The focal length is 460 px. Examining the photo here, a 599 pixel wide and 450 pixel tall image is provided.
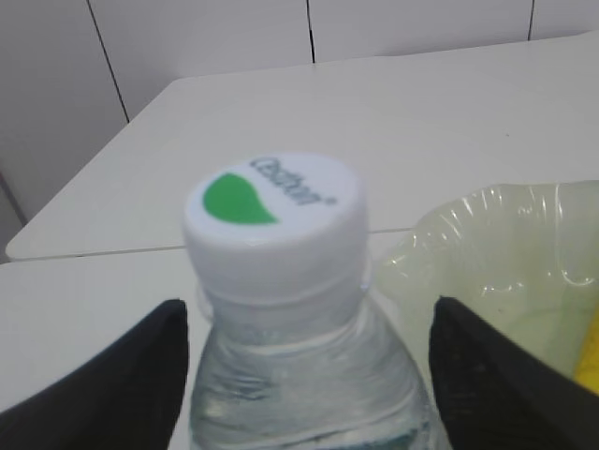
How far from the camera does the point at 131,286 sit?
35.4cm

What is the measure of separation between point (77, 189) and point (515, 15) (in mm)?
784

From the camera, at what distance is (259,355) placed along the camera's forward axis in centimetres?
7.9

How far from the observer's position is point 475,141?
0.509 m

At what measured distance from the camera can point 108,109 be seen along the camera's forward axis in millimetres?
961

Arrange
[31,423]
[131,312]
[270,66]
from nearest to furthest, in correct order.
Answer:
[31,423] → [131,312] → [270,66]

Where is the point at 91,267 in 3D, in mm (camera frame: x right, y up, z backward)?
(-173, -48, -383)

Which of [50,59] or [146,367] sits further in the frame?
[50,59]

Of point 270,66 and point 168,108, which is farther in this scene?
point 270,66

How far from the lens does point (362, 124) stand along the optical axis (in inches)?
23.29

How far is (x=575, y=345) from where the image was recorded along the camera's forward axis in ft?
0.838

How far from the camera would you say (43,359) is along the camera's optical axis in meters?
0.299

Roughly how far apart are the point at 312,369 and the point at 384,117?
0.552m

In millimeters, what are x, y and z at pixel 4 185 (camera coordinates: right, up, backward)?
(-684, 56, -1071)

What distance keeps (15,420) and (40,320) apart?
0.306 meters

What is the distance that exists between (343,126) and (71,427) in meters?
0.552

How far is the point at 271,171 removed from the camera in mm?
84
